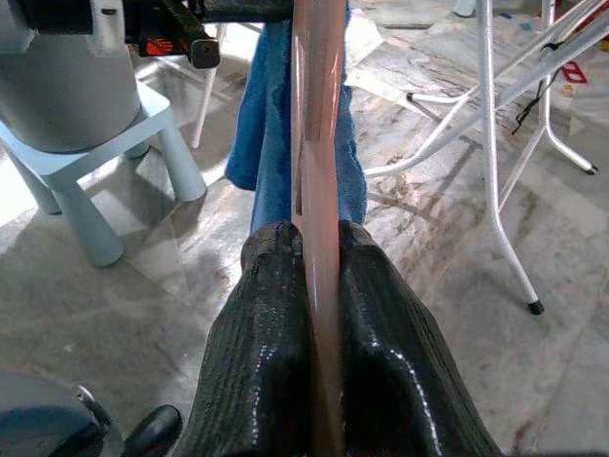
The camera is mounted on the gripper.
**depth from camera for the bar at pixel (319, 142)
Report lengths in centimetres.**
Looks like 8.3 cm.

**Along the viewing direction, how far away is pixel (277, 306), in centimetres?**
Looks like 6.1 cm.

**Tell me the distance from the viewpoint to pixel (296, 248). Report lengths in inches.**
Looks like 3.0 in.

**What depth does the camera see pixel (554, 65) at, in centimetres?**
Depth: 66.1 cm.

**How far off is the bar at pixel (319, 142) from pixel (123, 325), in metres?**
Roughly 0.902 m.

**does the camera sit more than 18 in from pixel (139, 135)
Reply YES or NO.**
YES

